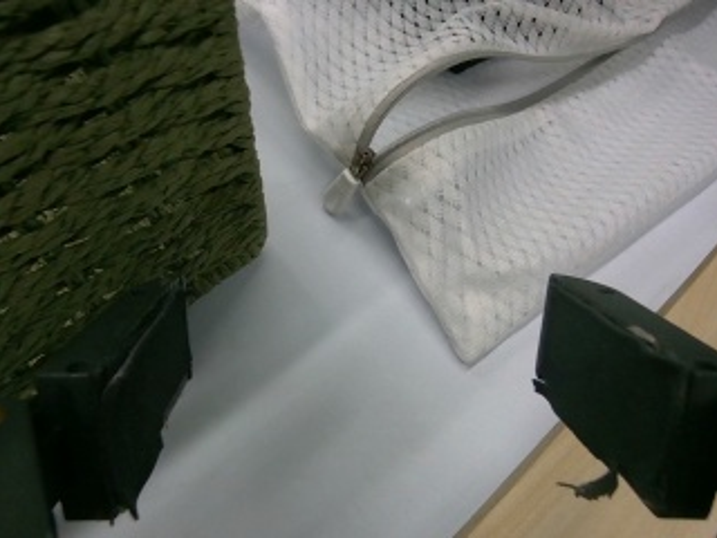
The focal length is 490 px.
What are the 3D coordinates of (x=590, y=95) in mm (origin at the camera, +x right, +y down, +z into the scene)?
(109, -82, 235)

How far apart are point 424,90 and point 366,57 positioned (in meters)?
0.035

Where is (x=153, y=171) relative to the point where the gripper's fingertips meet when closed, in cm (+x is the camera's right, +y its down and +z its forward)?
(-5.3, -3.2, 0.4)

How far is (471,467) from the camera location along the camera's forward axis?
0.523ft

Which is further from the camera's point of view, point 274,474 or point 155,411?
point 274,474

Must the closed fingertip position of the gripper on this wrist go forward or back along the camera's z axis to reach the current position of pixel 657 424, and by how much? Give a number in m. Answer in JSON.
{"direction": "back", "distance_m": 0.043}

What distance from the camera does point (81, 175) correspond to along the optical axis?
104mm

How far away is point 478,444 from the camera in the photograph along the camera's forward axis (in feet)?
0.534

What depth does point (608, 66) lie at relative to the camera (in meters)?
0.247

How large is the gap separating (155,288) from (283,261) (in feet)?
0.315

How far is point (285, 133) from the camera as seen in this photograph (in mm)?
215

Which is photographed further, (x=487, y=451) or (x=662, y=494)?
(x=487, y=451)

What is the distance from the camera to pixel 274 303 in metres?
0.179

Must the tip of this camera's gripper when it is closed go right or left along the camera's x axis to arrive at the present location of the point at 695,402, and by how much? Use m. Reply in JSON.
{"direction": "right", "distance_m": 0.042}

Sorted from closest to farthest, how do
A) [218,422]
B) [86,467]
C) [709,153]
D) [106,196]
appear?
[86,467], [106,196], [218,422], [709,153]

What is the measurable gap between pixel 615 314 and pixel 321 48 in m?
0.167

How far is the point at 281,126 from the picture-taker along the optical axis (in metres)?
0.216

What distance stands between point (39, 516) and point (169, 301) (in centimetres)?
4.6

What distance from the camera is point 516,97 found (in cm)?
22.9

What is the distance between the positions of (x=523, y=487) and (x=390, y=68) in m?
0.165

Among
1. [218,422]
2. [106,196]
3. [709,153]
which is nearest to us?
[106,196]

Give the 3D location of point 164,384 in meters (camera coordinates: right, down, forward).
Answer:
(-0.034, 0.020, 0.084)

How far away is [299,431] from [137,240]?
79 mm

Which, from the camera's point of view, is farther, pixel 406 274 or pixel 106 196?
pixel 406 274

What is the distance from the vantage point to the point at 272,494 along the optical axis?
149 millimetres

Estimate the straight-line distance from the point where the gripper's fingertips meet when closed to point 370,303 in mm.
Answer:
69

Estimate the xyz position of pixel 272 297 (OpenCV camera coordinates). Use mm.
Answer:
(-32, 10, 180)
